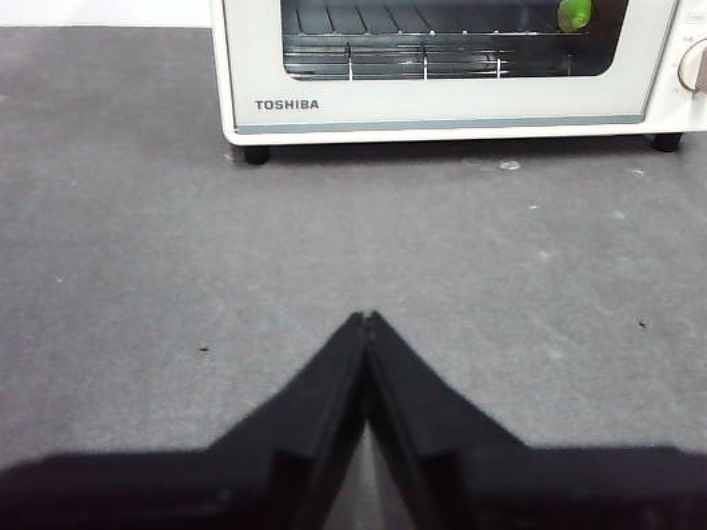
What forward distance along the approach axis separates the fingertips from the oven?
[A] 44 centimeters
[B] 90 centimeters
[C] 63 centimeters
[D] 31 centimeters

D

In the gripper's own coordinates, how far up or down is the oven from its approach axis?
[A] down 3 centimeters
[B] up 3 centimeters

B

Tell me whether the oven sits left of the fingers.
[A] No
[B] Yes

A

